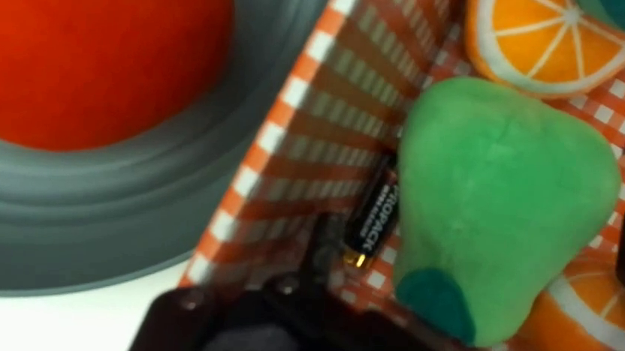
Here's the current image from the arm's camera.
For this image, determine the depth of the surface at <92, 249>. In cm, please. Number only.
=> 20.1
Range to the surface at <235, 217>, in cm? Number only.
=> 11.4
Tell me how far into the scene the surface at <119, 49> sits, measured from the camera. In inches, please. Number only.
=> 5.5
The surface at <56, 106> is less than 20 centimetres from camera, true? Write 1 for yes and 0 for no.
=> 1
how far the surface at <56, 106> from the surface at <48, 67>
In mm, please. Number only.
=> 12
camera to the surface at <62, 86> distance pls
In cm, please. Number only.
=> 14.1
